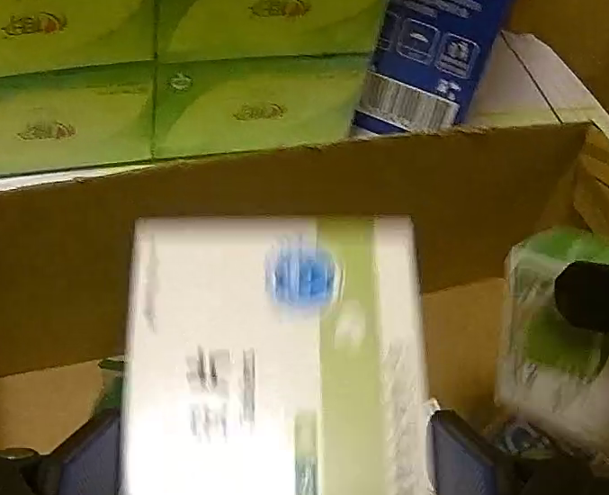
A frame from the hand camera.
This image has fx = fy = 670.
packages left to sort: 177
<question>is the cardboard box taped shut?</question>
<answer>No, it's open.</answer>
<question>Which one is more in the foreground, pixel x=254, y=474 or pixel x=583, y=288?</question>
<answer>Pixel x=254, y=474 sits closer.</answer>
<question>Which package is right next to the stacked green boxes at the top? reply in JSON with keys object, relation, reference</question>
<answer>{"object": "blue package with a barcode", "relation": "next to", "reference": "stacked green boxes"}</answer>
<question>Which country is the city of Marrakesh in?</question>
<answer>Morocco</answer>
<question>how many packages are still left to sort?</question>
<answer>There are 177 packages left to sort.</answer>
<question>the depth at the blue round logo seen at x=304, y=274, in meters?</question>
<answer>Somewhere near 0.149 m.</answer>
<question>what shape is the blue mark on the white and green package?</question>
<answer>The blue mark is round.</answer>
